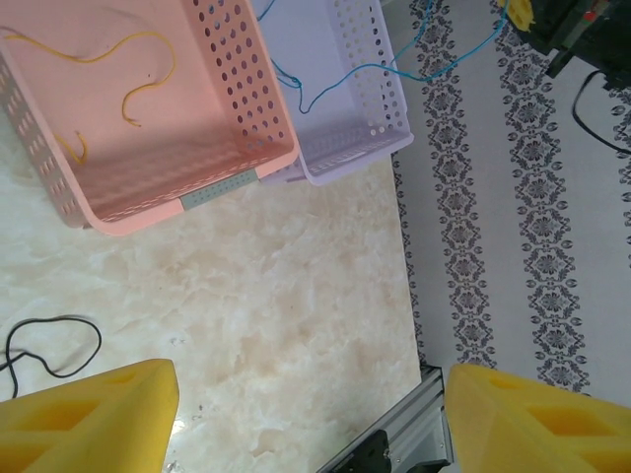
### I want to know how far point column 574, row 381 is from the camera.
Around 59.7 cm.

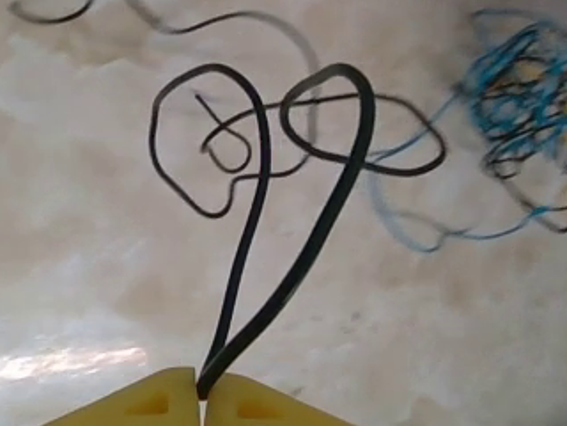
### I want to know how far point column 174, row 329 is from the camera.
Around 31.8 cm.

